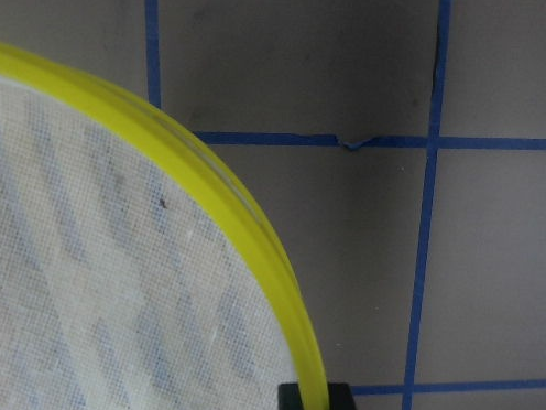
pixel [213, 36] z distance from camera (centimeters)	41.5
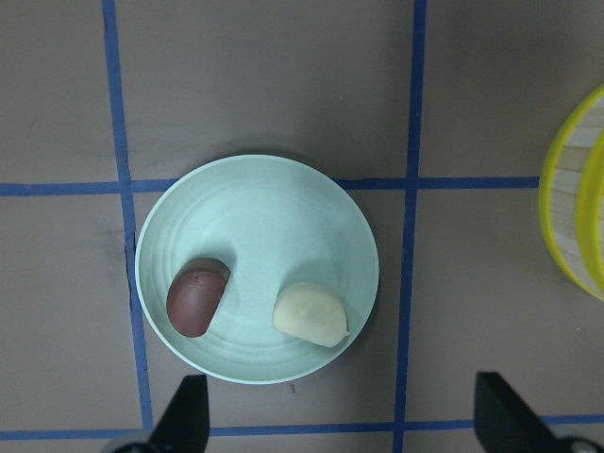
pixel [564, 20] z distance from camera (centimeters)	34.7
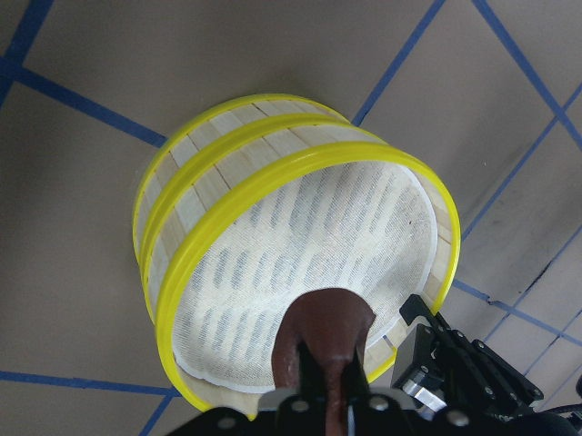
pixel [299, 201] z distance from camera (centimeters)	27.2
